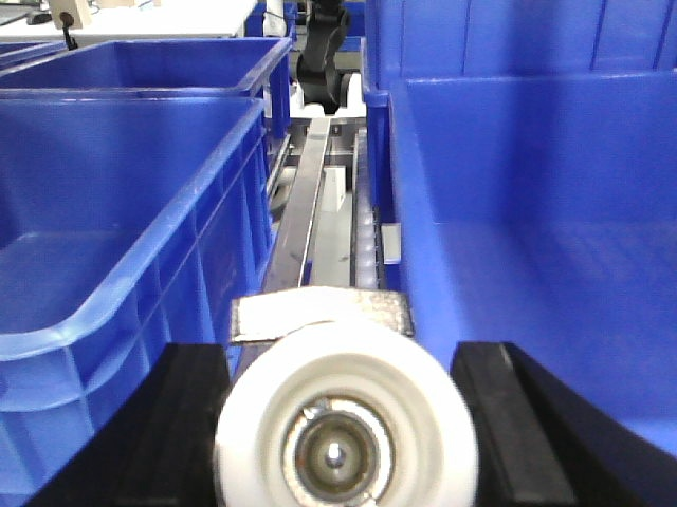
### Tell me the distance between the camera and the white valve at pixel <348, 408>.
Looks like 9.4cm.

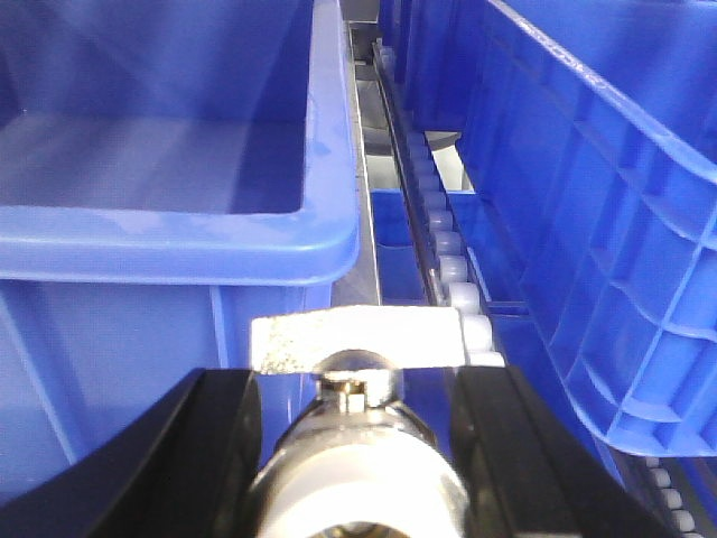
### Tell me the distance between the camera and the valve at pixel <359, 482>.
Looks like 7.8cm.

